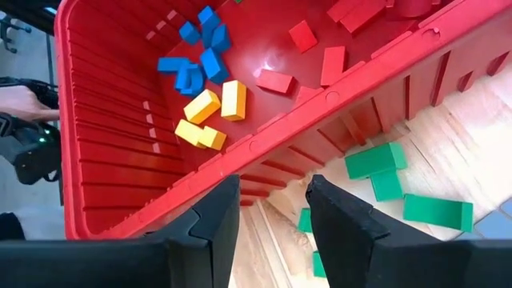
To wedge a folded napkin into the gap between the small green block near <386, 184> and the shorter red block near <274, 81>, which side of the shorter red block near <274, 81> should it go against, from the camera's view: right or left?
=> Right.
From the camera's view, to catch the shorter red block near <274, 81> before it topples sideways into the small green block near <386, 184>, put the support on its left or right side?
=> Right.
